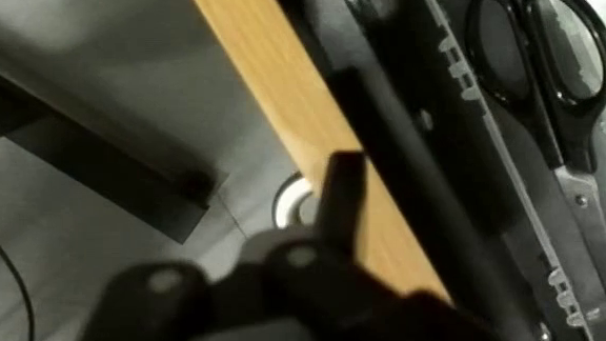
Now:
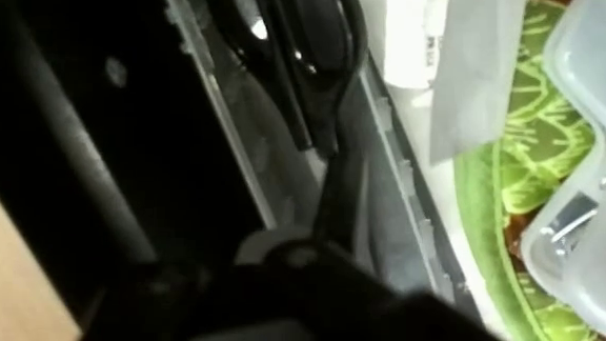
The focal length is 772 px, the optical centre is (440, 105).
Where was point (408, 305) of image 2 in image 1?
on the gripper
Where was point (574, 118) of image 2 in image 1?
out of view
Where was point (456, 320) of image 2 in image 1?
on the gripper
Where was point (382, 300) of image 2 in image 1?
on the gripper
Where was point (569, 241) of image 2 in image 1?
out of view
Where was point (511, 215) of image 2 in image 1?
out of view
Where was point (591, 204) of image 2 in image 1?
out of view
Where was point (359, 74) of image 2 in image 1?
out of view
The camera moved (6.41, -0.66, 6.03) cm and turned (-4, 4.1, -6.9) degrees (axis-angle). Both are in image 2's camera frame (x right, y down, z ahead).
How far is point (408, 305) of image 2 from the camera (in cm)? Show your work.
In image 1: it moves with the camera, so can't triangulate
Depth ≈ 9.6 cm
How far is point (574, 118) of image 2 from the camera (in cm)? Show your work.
In image 1: out of view, so can't triangulate
Depth ≈ 20.1 cm
